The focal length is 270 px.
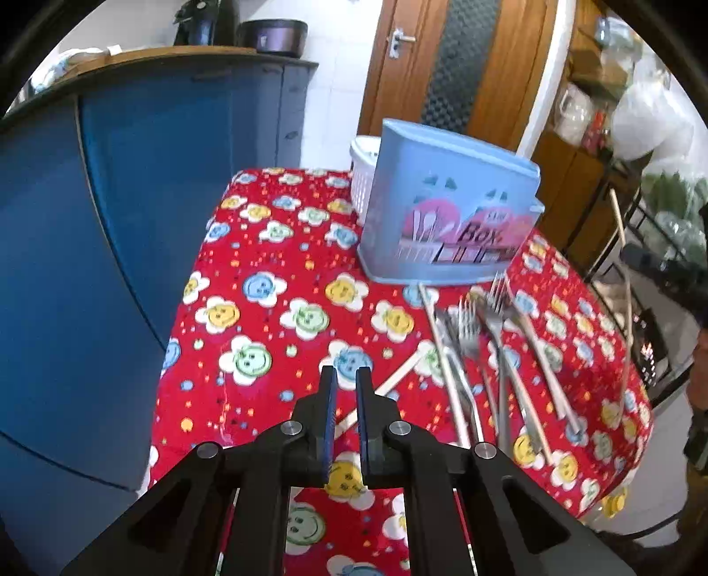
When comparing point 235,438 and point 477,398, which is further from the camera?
point 477,398

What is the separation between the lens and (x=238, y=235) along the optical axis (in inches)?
11.16

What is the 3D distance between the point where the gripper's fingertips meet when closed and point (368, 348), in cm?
8.3

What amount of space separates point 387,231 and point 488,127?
1.42m

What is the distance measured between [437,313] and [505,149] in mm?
1466

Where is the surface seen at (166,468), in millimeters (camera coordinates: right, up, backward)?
(-118, -107, -123)

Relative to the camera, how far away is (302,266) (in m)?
0.26

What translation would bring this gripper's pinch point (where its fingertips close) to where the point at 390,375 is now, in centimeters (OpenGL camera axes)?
(3.1, -1.9, -6.8)

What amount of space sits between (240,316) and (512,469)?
0.21 m

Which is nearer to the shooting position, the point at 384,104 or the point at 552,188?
the point at 552,188

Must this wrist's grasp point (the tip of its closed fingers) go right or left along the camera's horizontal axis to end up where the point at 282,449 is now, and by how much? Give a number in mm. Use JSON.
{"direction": "left", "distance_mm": 19}

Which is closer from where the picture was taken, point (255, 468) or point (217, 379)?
point (255, 468)

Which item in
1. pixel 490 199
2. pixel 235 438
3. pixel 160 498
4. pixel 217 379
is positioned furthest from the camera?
pixel 490 199

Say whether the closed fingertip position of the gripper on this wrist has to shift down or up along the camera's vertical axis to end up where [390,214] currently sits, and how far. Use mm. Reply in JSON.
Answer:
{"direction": "up", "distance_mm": 108}

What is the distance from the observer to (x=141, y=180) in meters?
0.36

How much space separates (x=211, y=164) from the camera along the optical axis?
0.59 meters

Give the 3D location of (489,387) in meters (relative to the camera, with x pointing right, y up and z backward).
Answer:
(0.117, -0.069, -0.197)

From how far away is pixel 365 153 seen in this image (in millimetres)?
283

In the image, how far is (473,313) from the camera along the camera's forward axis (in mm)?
253

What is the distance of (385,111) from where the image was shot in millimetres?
1135

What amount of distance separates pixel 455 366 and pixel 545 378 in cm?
10.8

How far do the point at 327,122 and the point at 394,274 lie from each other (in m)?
1.36

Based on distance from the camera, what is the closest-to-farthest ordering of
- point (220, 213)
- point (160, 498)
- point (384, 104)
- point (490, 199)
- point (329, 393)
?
point (160, 498)
point (329, 393)
point (490, 199)
point (220, 213)
point (384, 104)

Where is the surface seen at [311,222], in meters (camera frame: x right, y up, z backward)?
(-0.045, 0.098, -0.318)

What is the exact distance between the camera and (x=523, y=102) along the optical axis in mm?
920

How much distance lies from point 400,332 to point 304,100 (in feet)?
4.59

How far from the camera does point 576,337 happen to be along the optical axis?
0.26 meters
